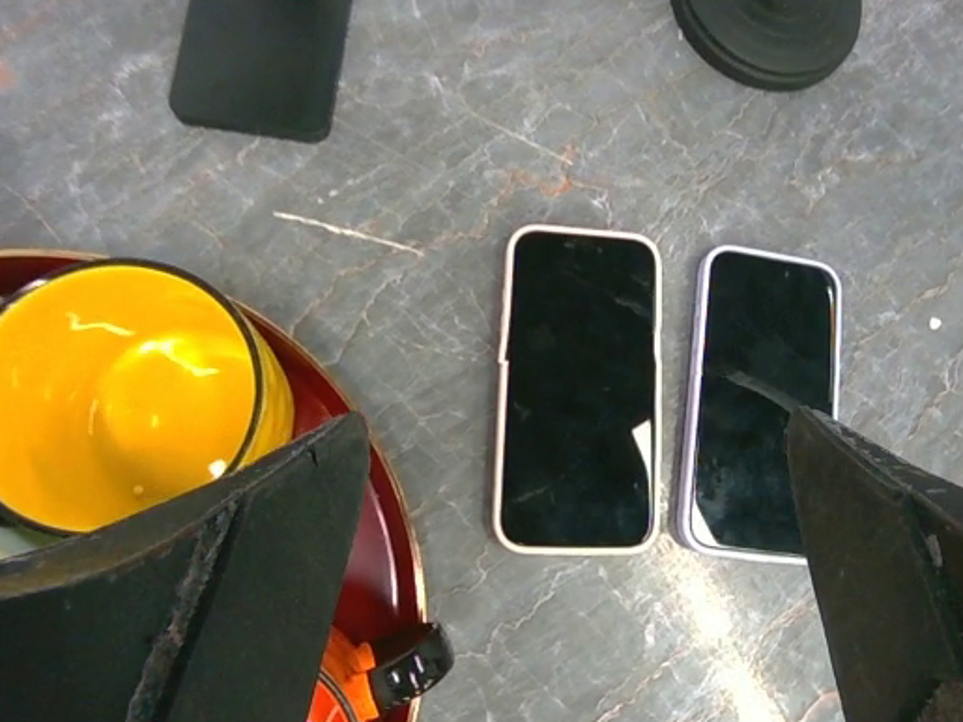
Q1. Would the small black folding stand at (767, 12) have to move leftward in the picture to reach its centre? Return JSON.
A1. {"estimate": "yes"}

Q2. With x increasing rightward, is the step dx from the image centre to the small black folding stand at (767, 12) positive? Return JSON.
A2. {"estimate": "yes"}

